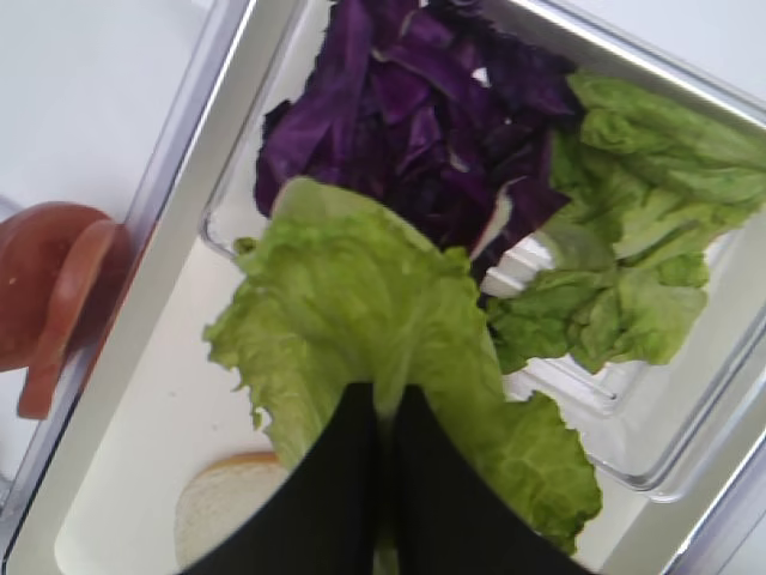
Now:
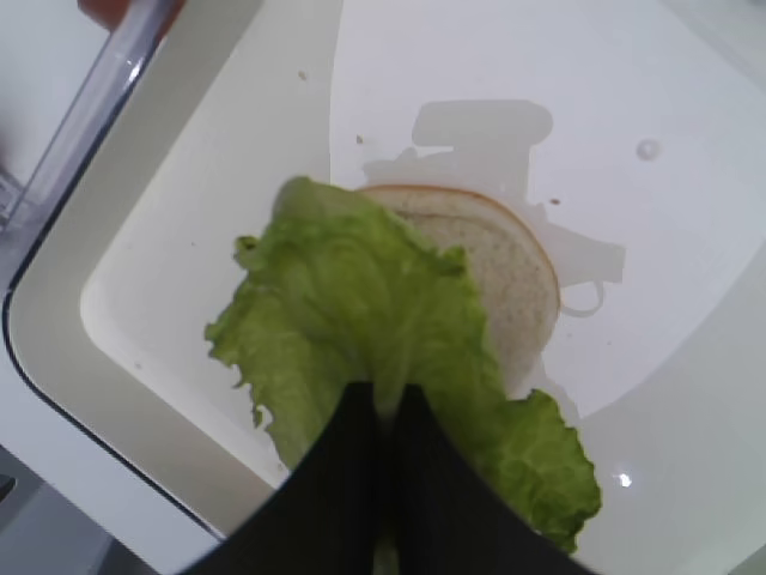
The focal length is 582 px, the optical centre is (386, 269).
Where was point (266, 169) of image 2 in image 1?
[156, 455]
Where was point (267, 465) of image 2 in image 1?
out of view
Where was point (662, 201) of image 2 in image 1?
hidden
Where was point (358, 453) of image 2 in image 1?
on the gripper
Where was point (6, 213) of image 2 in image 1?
[2, 503]
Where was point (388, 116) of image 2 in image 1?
[226, 414]
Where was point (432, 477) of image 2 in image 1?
on the gripper
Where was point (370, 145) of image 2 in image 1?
[218, 433]
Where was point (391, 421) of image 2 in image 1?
on the gripper
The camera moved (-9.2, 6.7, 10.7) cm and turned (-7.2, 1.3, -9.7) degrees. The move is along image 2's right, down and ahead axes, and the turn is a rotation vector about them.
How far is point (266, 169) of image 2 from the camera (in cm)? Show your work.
Same point in image 1: (156, 455)
Lens distortion: small
Corrected for the turn = (156, 455) rotated by (7.2, -1.3, 9.7) degrees = (126, 338)
Parallax in y = 338 − 169 = 169 px
Pixels from centre = 338 − 269 = 69 px
Depth = (focal length × move down − pixels from centre × move ahead) / parallax = (582 × 6.7 − 69 × 10.7) / 169 = (3899.4 − 738.3) / 169 = 3161.1 / 169 = 18.7 cm
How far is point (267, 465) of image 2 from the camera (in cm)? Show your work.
Same point in image 1: out of view, so can't triangulate
Depth ≈ 21.7 cm
